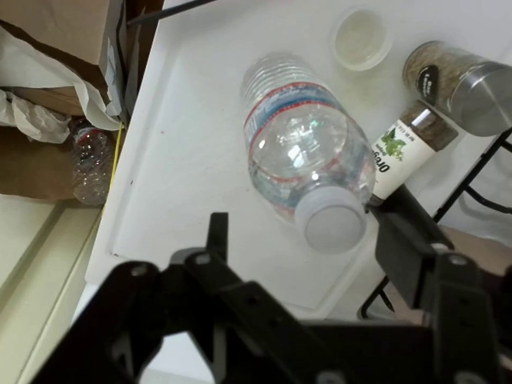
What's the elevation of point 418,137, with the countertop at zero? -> 4.1 centimeters.
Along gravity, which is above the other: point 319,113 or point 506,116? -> Point 319,113.
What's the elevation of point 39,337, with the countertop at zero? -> 1.6 centimeters.
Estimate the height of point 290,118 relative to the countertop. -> 14.7 centimeters.
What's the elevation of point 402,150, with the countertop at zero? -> 4.1 centimeters.
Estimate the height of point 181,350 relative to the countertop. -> 3.9 centimeters.
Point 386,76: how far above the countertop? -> 0.0 centimeters.
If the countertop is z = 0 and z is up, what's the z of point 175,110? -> 0.0 centimeters.
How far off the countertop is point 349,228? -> 19.9 centimeters.
